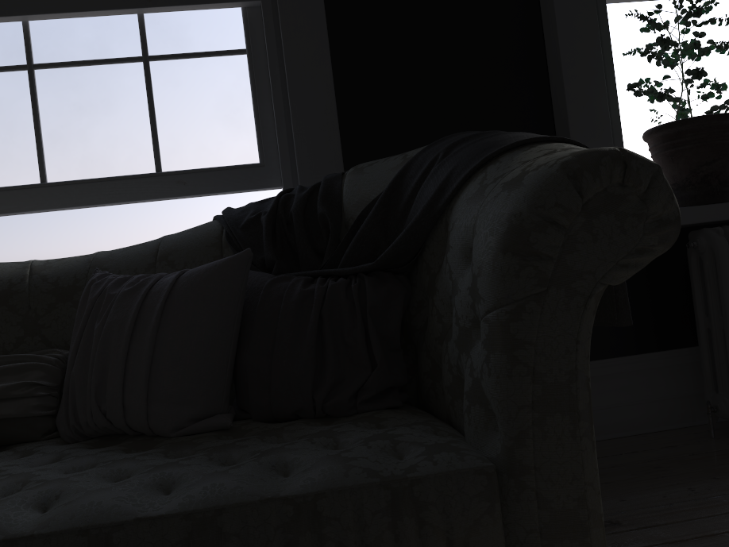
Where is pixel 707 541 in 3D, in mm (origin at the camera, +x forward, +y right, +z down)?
(1796, 877, 685)

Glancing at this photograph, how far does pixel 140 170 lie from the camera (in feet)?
8.96

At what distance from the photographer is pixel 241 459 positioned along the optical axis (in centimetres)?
139

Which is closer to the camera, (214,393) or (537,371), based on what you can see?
(537,371)

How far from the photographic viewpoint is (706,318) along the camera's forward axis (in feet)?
9.25

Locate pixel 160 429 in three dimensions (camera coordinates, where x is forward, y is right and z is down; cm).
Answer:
(162, -47, 36)

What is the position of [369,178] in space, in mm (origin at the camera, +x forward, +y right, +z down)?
(2011, 15, -272)

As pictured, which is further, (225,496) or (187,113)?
(187,113)

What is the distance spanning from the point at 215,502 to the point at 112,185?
183 cm

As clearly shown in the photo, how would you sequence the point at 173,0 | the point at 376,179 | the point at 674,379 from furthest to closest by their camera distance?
the point at 674,379 > the point at 173,0 > the point at 376,179

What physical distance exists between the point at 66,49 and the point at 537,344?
2.30 m

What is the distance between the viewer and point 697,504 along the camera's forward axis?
81.0 inches

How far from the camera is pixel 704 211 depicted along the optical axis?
2.75 m

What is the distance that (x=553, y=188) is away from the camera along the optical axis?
122 centimetres

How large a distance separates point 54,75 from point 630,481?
101 inches

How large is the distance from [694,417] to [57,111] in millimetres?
2869

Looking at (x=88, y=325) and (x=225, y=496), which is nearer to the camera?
(x=225, y=496)

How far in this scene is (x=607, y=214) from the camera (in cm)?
123

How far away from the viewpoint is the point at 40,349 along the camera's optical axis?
6.57 feet

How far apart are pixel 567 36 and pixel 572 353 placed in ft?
6.71

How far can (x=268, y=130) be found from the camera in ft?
9.11

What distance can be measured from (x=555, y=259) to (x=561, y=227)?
0.06 meters

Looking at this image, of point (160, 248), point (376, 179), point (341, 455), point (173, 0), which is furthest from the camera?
point (173, 0)
